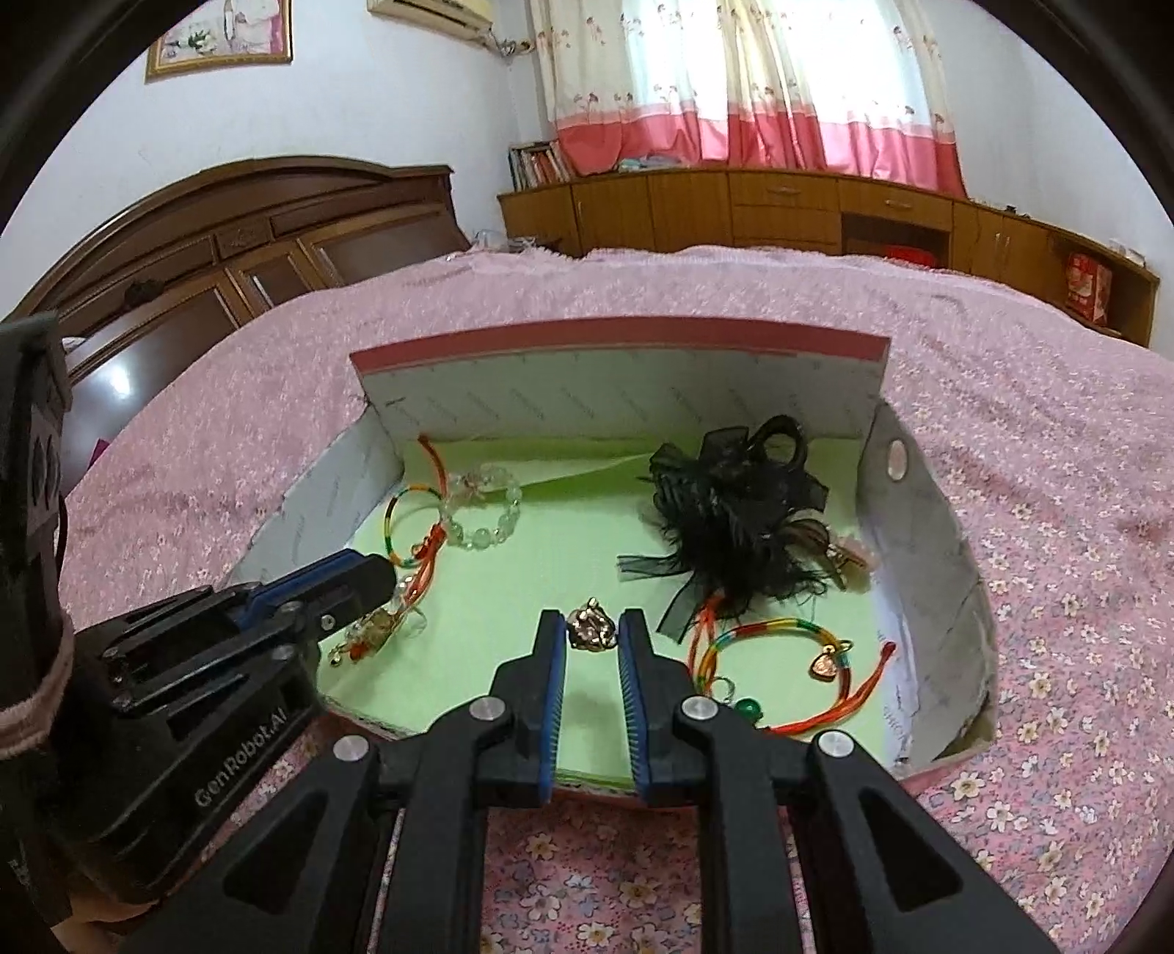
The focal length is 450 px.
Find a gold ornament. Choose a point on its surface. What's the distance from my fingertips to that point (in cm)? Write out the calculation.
Where the fingertips would meet: pixel (592, 634), depth ≈ 12.9 cm
Gold ornament: pixel (592, 630), depth ≈ 12.4 cm
Ahead = object depth - fingertip depth = 12.4 - 12.9 = -0.5 cm
Right of the fingertips ≈ 0.0 cm
Down from the fingertips ≈ -0.3 cm
Straight-line distance = sqrt(ahead^2 + right^2 + down^2) = sqrt((-0.5)^2 + 0.0^2 + (-0.3)^2) = 0.6 cm
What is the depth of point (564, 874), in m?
0.100
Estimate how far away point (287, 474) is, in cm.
30.1
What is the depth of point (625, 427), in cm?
21.9
